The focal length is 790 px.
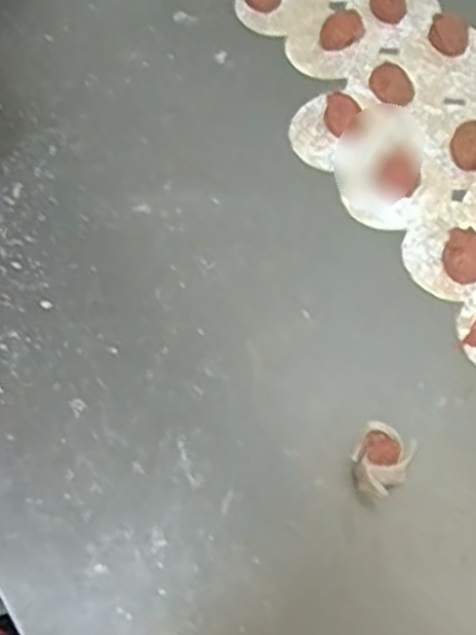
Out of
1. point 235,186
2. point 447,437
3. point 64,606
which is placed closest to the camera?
point 64,606

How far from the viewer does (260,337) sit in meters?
0.561

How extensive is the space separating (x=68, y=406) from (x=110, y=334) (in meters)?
0.060

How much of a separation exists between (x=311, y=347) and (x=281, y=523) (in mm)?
125

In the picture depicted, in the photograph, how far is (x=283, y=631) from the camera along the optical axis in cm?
46.8

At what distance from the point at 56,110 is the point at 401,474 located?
410mm

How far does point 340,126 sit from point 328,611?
0.372 m

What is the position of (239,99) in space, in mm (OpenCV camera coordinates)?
(1, -182, 659)

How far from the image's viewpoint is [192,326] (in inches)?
22.28

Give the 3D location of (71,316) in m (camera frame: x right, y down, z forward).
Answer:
(-0.120, 0.000, 0.571)

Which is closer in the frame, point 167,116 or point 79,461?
point 79,461

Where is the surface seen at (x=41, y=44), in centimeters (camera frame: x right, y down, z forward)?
(-17.4, -24.1, 69.5)

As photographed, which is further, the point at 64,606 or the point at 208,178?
the point at 208,178

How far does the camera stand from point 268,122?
646mm

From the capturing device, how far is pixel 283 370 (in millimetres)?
548

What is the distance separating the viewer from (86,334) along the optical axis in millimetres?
564

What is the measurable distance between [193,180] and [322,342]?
171 millimetres

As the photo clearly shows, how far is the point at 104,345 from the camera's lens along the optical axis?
56.0 centimetres

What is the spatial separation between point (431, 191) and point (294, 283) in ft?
0.438

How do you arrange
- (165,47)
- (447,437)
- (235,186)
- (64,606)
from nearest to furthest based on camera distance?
1. (64,606)
2. (447,437)
3. (235,186)
4. (165,47)

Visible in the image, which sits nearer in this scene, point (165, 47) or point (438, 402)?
point (438, 402)

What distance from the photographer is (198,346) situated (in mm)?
559

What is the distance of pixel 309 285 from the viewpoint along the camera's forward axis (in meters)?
0.582
